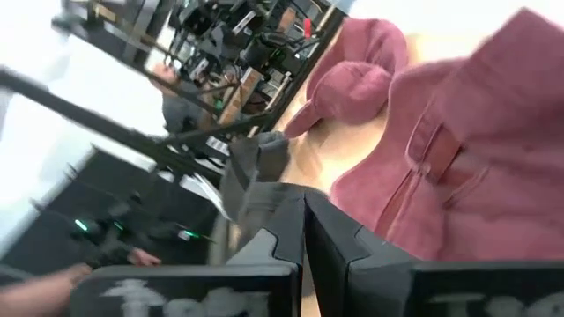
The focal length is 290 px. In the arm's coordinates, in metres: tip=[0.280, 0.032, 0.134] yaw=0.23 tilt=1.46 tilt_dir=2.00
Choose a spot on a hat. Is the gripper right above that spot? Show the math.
Hat: pixel (453, 190)
Going straight down, the gripper lands at: (535, 306)
Offset right in the image: about 0.003 m
Offset up in the image: about 0.088 m
Image right, in the arm's axes = (cos(yaw), sin(yaw)) = (cos(0.23), sin(0.23)) = (0.974, 0.228)
Image up, in the arm's axes = (-sin(yaw), cos(yaw)) = (-0.228, 0.974)
Move = offset right * image right + offset up * image up = 0.003 * (0.974, 0.228) + 0.088 * (-0.228, 0.974) = (-0.017, 0.086) m
New position = tip + move = (0.280, 0.032) + (-0.017, 0.086) = (0.263, 0.118) m
Distance to move = sqrt((-0.017)^2 + 0.086^2) = 0.088 m
Lined up (within 0.02 m)? 0.088 >= 0.02, so no
